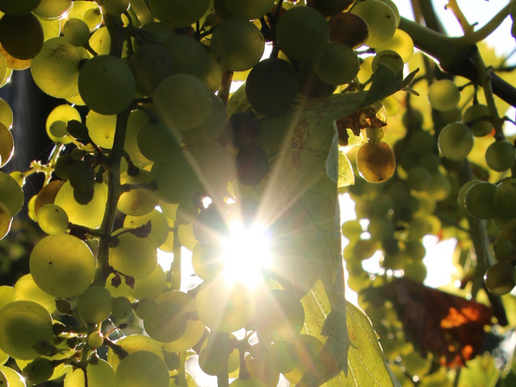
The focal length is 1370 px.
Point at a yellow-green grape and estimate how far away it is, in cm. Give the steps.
Location: (63, 265)
Edges: (32, 249), (92, 282)
Apparent size = √((92 - 32)² + (282 - 249)²) = 68 px
True size ≈ 1.7 cm
Distance = focal length × true size / apparent size = 1370 × 1.7 / 68 = 34.2 cm
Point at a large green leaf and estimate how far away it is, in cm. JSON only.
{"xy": [311, 205], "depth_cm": 32.0}
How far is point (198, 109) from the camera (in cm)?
31.1
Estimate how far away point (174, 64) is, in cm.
32.4
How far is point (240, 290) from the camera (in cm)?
32.3
